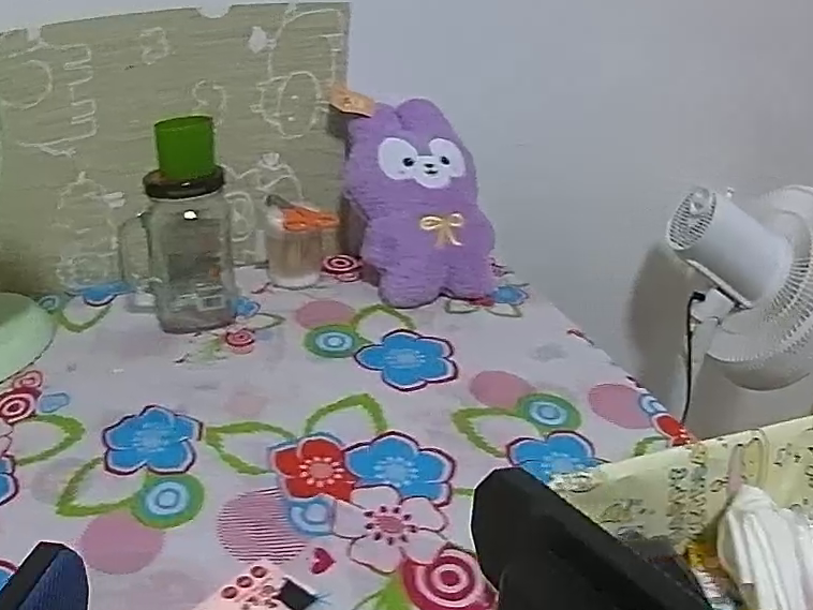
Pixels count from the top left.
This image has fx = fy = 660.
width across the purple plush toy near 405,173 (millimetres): 114
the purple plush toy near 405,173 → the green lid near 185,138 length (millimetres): 216
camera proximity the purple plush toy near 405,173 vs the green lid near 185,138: green lid
